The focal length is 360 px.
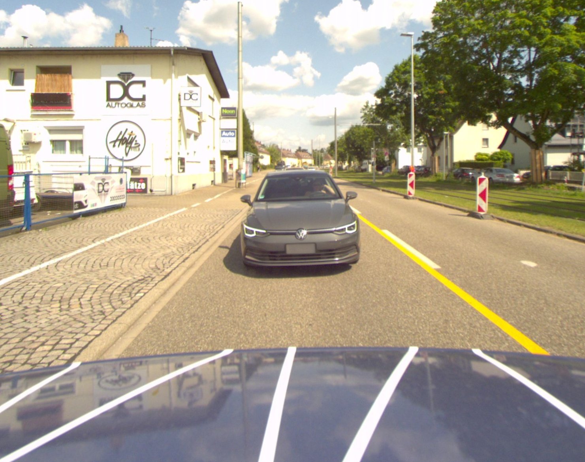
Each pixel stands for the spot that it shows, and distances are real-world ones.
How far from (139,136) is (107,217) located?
779 cm

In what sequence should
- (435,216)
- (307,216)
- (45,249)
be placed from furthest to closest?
(435,216) → (45,249) → (307,216)

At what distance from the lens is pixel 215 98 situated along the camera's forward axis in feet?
82.8

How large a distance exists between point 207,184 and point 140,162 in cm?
636

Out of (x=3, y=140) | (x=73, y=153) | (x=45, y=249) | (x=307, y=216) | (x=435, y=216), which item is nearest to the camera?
(x=307, y=216)

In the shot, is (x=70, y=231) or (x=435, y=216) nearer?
(x=70, y=231)

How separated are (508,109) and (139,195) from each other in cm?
2235

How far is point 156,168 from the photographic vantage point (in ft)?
57.9

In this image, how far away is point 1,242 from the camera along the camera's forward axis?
25.4 ft

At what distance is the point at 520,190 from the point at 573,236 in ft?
51.7

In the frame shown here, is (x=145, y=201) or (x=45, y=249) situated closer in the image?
(x=45, y=249)

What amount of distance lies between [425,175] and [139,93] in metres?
33.4

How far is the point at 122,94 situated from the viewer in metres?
16.9

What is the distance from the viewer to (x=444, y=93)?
111ft

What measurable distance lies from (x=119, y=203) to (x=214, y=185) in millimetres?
14047

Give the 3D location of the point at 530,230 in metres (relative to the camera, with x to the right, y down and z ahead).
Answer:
(5.69, -0.05, 8.72)

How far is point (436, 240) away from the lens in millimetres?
7838

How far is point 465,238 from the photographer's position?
8007 mm

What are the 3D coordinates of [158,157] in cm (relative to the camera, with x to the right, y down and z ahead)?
(-668, -368, 1756)

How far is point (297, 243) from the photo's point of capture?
481 cm

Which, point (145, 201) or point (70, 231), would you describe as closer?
point (70, 231)

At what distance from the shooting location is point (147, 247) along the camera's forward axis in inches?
291

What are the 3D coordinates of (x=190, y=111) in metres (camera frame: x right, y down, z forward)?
(-5.69, -6.61, 19.13)
